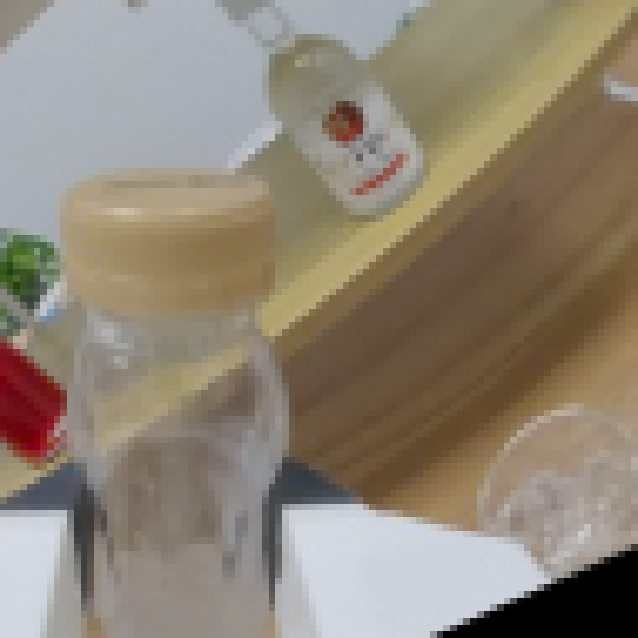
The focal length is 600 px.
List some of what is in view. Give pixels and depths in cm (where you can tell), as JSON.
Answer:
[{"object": "clear bottle", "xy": [177, 439]}, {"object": "small labelled flask", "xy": [339, 130], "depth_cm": 19.7}, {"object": "ice-filled glass", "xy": [567, 493]}]

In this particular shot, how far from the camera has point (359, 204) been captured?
219 millimetres

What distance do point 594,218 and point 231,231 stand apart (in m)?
0.353

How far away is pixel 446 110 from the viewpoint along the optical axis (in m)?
0.242

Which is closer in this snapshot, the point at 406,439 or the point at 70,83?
the point at 406,439

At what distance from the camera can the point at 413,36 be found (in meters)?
0.337

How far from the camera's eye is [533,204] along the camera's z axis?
0.418 metres

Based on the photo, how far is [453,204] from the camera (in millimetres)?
205

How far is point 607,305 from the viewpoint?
0.318 meters

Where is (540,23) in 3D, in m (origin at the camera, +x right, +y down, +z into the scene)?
(0.112, -0.125, 0.235)

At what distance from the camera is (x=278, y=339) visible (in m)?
0.211

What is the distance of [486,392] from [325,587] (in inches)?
10.86

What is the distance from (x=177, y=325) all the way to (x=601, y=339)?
28.5 centimetres

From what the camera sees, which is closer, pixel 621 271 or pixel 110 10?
pixel 621 271

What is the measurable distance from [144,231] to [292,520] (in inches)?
2.30

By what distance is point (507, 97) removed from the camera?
0.217 meters

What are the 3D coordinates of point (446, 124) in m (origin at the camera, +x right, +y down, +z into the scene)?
(0.057, -0.078, 0.236)

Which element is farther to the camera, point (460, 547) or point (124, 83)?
point (124, 83)
